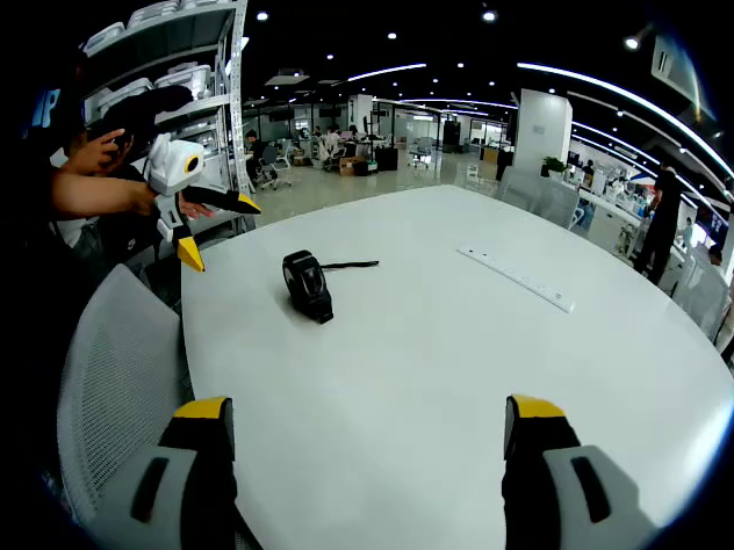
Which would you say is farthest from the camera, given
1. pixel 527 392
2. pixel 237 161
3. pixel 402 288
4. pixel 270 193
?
pixel 270 193

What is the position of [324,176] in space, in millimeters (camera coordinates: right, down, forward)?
(-838, -1940, 4545)

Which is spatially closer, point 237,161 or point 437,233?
point 437,233

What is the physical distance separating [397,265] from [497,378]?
11.45 inches

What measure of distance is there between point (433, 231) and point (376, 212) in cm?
19.4

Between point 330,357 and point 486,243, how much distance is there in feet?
1.598

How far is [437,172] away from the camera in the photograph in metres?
4.547

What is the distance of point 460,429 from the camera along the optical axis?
0.215 metres

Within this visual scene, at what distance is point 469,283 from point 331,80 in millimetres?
6362

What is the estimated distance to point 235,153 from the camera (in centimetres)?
86.1

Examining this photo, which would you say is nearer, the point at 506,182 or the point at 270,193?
the point at 506,182

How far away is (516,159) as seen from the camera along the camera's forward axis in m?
4.146

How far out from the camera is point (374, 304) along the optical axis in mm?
390

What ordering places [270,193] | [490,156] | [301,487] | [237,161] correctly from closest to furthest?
[301,487] → [237,161] → [270,193] → [490,156]

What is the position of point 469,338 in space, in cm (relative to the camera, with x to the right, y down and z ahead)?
(14.9, 9.1, 32.7)

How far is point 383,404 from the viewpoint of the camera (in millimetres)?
249

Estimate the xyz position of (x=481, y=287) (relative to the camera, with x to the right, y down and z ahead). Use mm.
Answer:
(214, 22, 426)

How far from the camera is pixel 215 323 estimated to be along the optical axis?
0.347 m

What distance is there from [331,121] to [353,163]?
1949 millimetres

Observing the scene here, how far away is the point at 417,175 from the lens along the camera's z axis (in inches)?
177.35

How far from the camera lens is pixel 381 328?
13.62 inches

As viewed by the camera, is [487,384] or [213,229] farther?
[213,229]

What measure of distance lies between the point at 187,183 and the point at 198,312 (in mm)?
228
